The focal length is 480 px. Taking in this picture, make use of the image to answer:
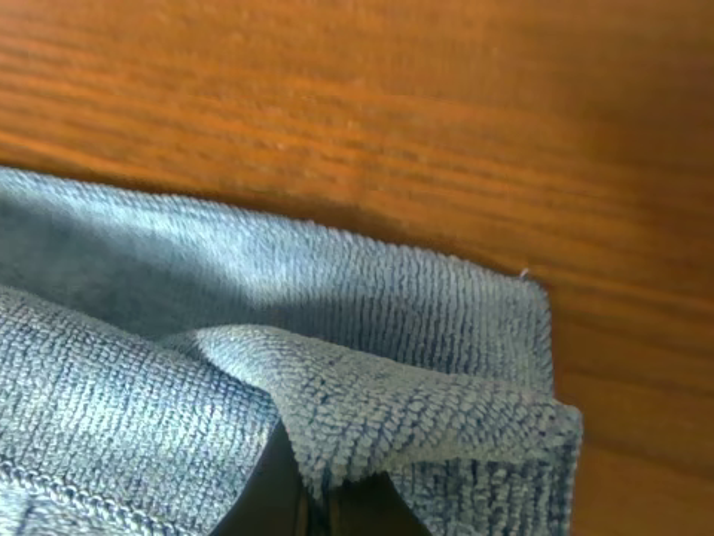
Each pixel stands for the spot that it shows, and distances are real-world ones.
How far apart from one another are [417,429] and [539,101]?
0.332 ft

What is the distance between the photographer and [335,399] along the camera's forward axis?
0.077 m

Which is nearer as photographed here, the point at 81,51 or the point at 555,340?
the point at 555,340

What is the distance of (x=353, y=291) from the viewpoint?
116 millimetres

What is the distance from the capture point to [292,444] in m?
0.077

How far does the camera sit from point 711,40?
138mm

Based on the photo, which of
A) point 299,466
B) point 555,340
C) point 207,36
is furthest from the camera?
point 207,36

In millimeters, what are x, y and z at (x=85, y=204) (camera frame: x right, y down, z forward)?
(-79, -19, 134)

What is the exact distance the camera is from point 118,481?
0.106 metres

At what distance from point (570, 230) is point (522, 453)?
2.60 inches

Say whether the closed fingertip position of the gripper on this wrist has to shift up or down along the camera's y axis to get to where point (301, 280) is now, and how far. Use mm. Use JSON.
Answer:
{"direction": "up", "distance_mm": 31}

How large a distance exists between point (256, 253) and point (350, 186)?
0.033 m

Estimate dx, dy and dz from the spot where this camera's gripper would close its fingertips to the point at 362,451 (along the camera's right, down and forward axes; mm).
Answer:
(10, -8, -23)

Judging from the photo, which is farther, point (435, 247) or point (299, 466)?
point (435, 247)

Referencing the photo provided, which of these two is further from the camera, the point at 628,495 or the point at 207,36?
the point at 207,36

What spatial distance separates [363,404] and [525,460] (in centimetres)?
3.3

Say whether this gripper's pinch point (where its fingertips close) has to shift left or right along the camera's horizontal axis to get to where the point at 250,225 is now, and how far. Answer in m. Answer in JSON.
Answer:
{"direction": "left", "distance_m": 0.018}

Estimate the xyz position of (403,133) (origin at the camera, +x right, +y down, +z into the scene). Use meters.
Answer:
(0.013, -0.038, 0.137)

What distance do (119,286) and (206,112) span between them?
0.190ft

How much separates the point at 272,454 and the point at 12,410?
73 mm

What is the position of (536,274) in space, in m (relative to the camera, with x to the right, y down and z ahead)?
(0.046, 0.002, 0.129)

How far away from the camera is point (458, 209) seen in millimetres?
133

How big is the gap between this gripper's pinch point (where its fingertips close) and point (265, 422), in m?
0.015

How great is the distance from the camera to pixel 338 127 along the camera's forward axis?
139 millimetres

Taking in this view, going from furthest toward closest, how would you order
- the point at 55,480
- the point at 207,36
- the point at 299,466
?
1. the point at 207,36
2. the point at 55,480
3. the point at 299,466

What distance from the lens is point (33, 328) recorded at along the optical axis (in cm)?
10.7

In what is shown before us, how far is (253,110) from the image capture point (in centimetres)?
14.1
